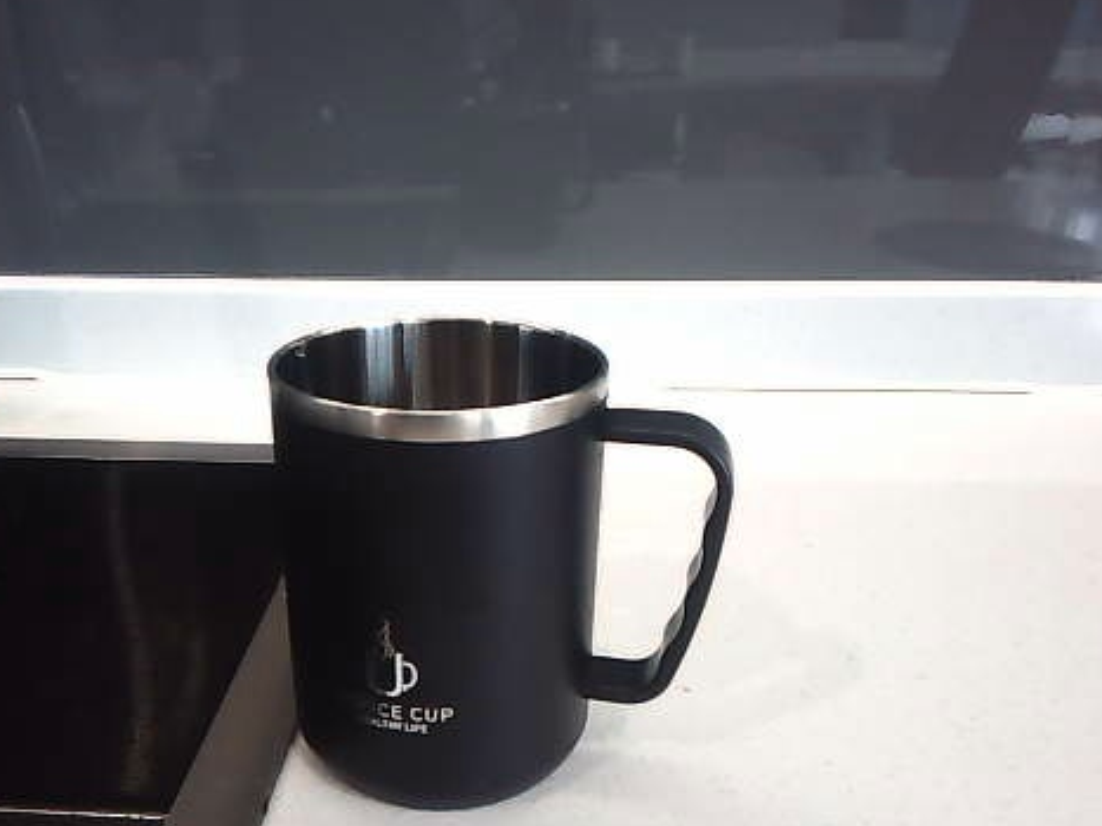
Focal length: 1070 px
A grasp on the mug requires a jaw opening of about 10.6 centimeters.
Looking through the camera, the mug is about 22.7 centimeters away.
